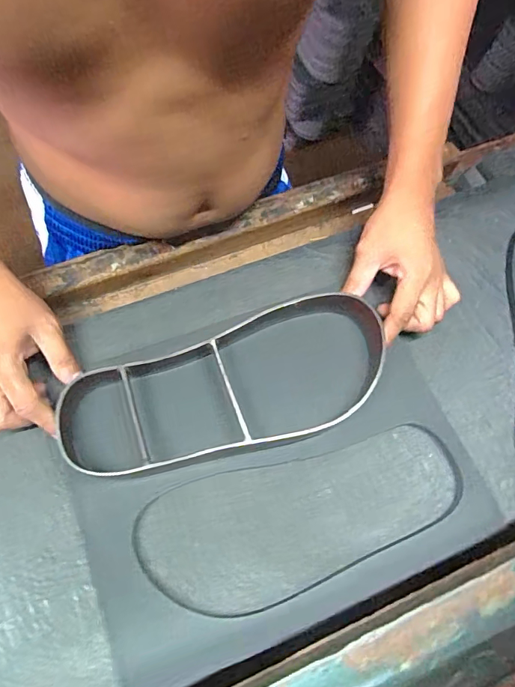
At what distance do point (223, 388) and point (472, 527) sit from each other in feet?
0.80

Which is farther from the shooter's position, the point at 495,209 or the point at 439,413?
the point at 495,209

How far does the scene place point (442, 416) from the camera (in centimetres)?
41.1

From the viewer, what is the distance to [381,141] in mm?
1675

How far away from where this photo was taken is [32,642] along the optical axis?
0.31 metres

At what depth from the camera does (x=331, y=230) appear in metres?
0.56

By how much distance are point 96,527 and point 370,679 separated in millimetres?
230

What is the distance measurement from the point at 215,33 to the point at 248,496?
0.34 metres

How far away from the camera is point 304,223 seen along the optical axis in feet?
1.84

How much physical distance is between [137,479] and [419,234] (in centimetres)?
33.5

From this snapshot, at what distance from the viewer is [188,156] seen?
356mm

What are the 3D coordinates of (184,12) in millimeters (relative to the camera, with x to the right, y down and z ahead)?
(-41, -178, 239)

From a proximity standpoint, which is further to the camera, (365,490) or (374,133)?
(374,133)

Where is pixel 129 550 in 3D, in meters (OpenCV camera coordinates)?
(-0.107, 0.171, 0.340)

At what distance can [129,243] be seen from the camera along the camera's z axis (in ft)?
1.57

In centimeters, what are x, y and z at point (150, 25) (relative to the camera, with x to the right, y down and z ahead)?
(-6.0, -17.5, 24.3)

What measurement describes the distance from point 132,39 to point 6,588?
399 millimetres

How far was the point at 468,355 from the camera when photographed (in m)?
0.44

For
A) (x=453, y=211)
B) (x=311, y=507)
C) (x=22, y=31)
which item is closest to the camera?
(x=22, y=31)

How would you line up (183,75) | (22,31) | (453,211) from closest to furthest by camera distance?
(22,31) → (183,75) → (453,211)

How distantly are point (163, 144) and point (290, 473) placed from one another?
296 mm

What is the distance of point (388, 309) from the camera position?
16.40 inches
